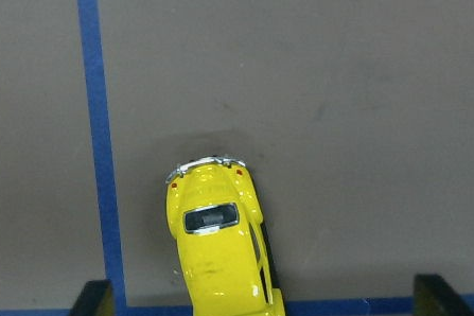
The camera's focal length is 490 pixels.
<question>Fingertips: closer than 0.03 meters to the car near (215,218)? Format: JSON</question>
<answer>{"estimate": false}</answer>
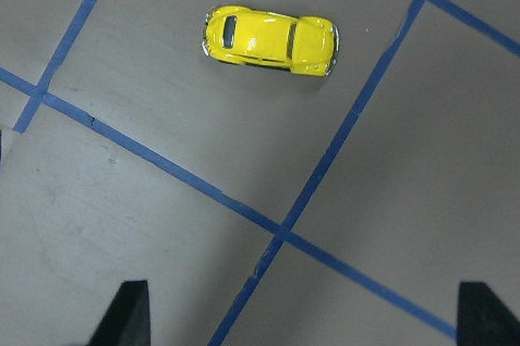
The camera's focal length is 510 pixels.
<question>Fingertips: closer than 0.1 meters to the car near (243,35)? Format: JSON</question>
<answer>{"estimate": false}</answer>
